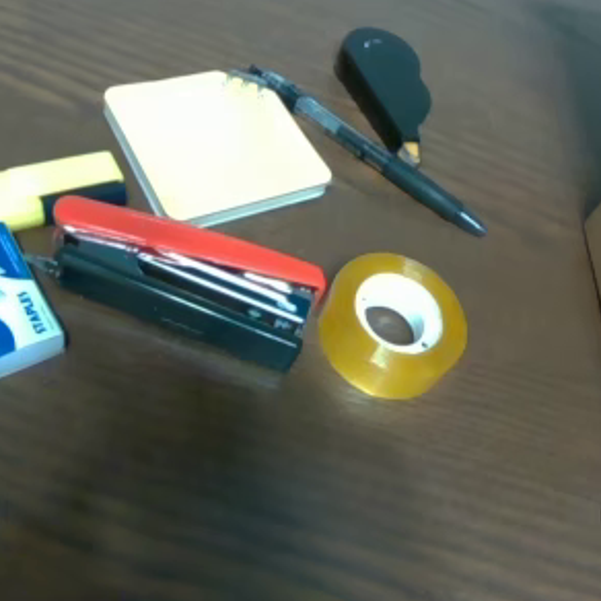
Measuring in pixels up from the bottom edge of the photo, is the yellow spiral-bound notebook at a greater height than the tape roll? yes
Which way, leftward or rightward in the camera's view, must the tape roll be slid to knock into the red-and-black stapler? leftward
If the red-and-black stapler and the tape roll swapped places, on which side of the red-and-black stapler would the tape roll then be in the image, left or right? left
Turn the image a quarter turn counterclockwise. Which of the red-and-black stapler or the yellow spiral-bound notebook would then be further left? the yellow spiral-bound notebook
